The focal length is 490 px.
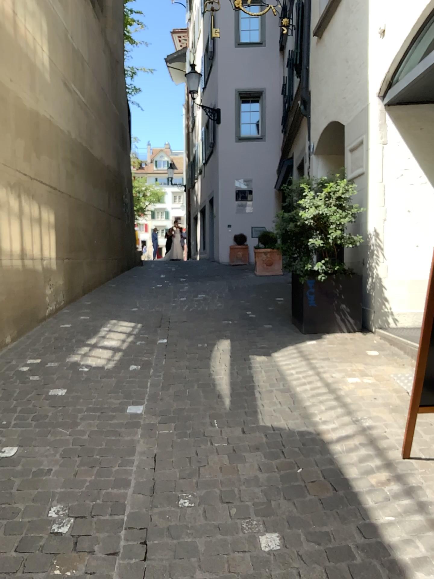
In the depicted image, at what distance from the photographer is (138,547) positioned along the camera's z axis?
1957 millimetres

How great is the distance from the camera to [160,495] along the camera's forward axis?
2293 millimetres

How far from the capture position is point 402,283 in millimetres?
4895

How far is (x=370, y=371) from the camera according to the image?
147 inches

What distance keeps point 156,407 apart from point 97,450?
656 mm

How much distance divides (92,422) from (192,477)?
0.87m

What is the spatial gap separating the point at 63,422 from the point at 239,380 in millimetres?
1345

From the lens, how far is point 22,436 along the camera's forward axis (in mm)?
2805

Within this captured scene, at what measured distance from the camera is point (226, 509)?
2184 mm

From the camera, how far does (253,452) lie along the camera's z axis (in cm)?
264

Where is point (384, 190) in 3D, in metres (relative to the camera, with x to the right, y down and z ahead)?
(1.71, -1.00, 4.99)

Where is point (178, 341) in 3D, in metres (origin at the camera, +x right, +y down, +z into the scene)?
(-0.40, 0.54, 4.92)

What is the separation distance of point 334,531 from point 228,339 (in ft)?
9.89

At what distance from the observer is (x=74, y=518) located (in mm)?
2119

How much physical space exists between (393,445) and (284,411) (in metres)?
0.71

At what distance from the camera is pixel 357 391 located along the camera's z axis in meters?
3.36

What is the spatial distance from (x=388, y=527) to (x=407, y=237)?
346 centimetres

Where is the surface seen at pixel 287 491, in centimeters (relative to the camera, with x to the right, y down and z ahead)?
(33, 96, 229)
